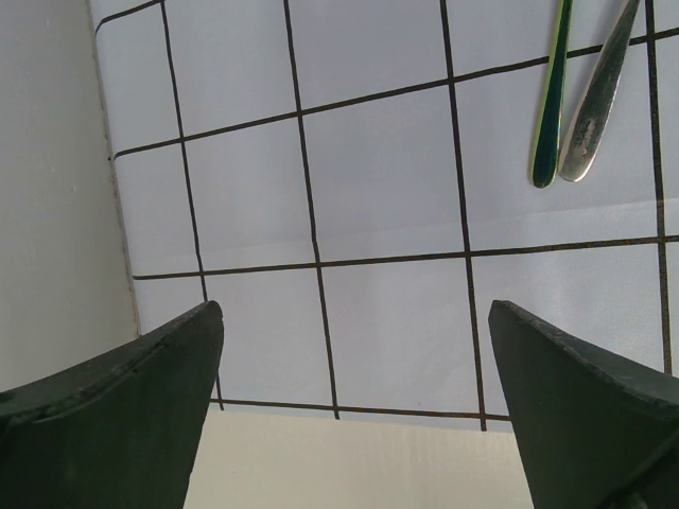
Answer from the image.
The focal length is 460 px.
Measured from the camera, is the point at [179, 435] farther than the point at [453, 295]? No.
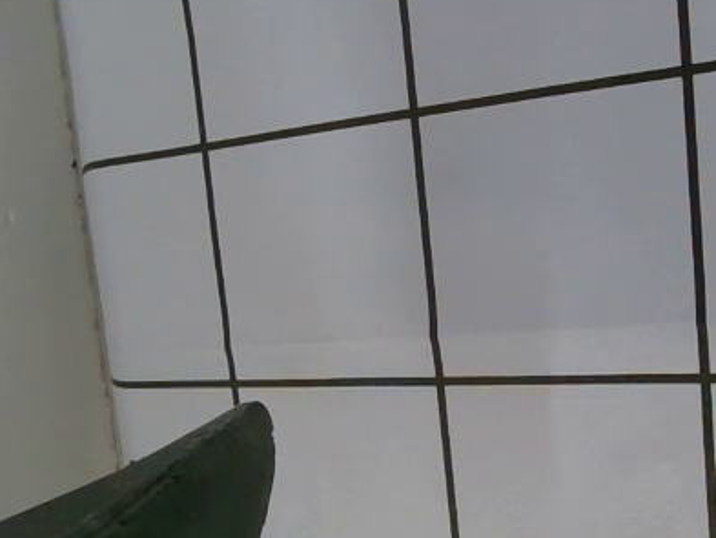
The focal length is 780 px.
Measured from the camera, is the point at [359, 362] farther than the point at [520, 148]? Yes.
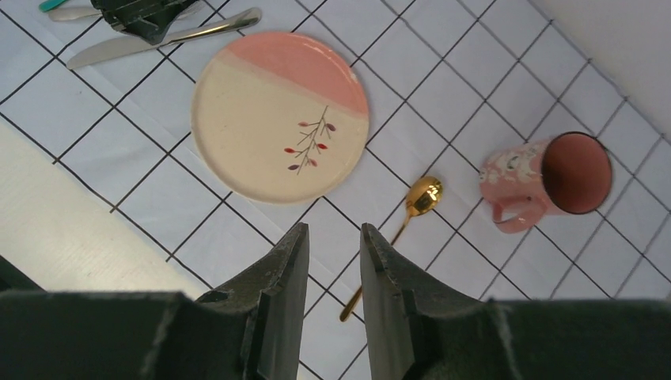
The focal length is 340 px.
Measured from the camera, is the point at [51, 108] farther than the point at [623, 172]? No.
